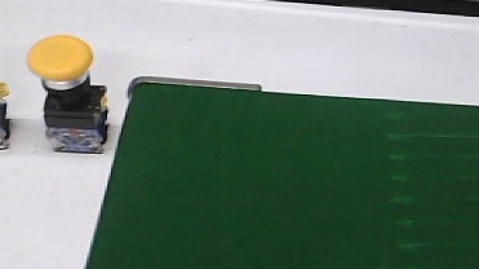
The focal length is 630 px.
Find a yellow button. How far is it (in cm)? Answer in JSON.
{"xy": [58, 57], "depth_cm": 38.0}
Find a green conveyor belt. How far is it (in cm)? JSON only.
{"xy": [262, 204], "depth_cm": 32.9}
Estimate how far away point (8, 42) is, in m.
0.50
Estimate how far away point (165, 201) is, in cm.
32.8
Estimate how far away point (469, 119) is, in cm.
37.4
